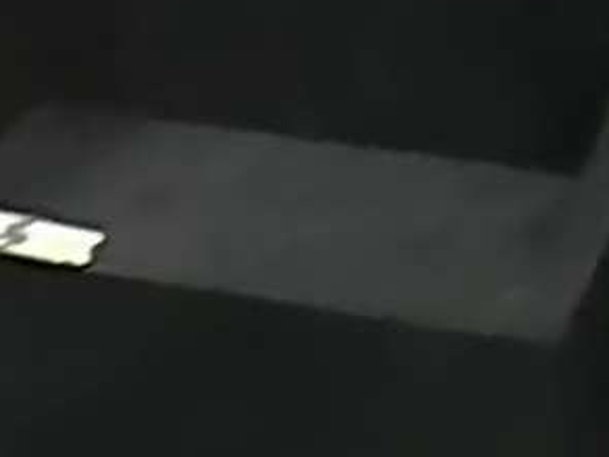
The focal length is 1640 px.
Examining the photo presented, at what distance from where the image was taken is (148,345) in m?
0.521

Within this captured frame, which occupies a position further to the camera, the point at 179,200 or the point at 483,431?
the point at 179,200

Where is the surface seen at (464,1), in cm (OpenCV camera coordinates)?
(7.2, -10.3, 73.8)

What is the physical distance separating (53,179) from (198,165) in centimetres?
6.9

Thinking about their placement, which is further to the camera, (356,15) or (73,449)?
(356,15)

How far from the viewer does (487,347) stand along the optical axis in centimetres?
48.5

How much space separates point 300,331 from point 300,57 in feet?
0.989

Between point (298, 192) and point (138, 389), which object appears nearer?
point (138, 389)

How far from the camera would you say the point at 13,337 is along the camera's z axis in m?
0.542

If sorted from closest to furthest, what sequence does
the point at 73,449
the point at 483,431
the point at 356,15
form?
the point at 483,431 < the point at 73,449 < the point at 356,15

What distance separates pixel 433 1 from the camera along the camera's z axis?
2.440 ft

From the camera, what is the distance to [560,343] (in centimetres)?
48.3

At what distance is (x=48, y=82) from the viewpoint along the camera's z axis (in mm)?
832

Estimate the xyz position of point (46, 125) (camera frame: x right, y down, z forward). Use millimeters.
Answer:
(-129, -52, 830)

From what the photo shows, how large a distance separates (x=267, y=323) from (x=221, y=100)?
1.044 feet

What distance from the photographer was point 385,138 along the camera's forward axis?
788 millimetres

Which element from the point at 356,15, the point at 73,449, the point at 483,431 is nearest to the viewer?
the point at 483,431

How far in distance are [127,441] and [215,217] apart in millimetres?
233

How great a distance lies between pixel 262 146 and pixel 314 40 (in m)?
0.058

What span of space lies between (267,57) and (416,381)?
0.323m

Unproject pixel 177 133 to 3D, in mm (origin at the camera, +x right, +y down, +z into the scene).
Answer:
(-62, -46, 802)

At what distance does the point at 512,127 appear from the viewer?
30.21 inches

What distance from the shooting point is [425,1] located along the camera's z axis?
2.444ft
